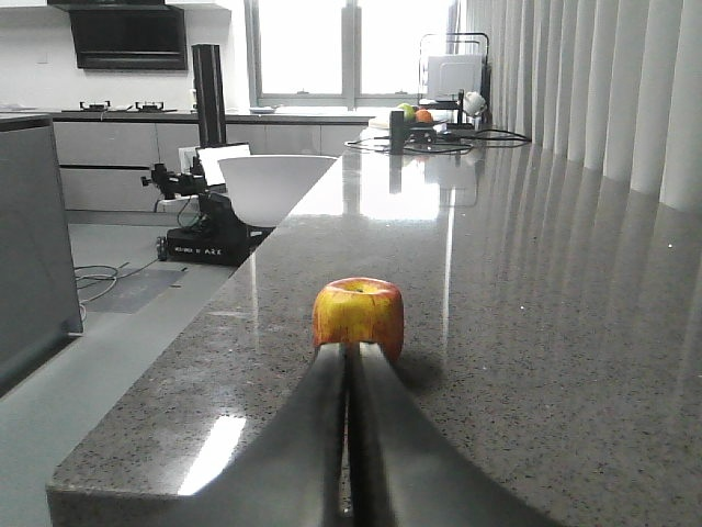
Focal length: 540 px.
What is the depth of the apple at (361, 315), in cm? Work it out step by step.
Physical size ~ 6.5 cm
Edges: (313, 306), (404, 324)
Size in pixels = sqrt((404 - 313)**2 + (324 - 306)**2) = 93 px
Depth = focal length * physical size / size in pixels = 540 * 6.5 / 93 = 37.7 cm
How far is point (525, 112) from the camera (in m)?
2.202
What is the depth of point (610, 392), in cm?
36.9
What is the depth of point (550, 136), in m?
1.813
